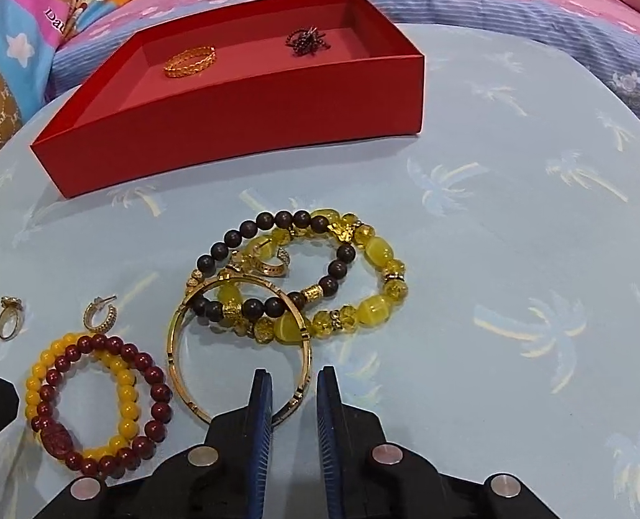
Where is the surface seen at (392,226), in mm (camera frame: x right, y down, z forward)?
(33, -15, 172)

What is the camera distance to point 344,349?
0.137m

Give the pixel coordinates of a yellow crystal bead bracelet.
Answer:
(381,267)

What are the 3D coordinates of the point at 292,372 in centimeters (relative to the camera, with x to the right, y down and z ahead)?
(-1.0, 4.0, 13.3)

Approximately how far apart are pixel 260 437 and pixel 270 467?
0.036 m

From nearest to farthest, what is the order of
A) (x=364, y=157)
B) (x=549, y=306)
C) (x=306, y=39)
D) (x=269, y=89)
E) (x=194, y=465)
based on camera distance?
(x=194, y=465) < (x=549, y=306) < (x=269, y=89) < (x=364, y=157) < (x=306, y=39)

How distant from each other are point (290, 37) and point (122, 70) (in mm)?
168

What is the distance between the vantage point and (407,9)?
0.381 meters

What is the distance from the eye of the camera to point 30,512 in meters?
0.097

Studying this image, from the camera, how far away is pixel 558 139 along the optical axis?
0.682ft

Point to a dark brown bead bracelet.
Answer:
[230,243]

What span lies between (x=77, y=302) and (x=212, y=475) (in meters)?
0.141

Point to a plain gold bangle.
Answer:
(182, 361)

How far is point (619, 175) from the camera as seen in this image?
0.603ft

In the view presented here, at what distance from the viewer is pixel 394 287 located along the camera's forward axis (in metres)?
0.145

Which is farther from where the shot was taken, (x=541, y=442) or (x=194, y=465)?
(x=541, y=442)

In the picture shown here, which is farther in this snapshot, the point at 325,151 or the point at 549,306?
the point at 325,151

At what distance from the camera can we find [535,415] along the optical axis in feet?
0.365

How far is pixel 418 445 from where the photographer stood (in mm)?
112

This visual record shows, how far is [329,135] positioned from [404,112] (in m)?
0.045
